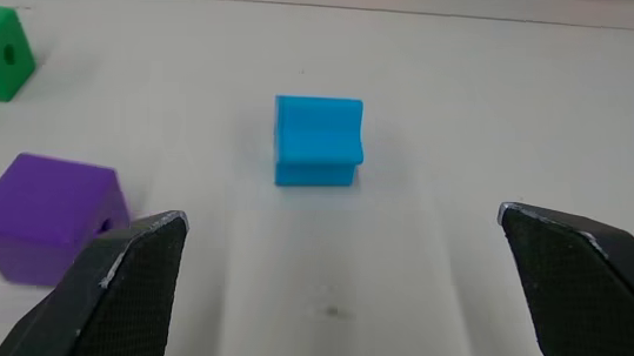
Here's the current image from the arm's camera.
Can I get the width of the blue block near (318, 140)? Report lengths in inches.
1.1
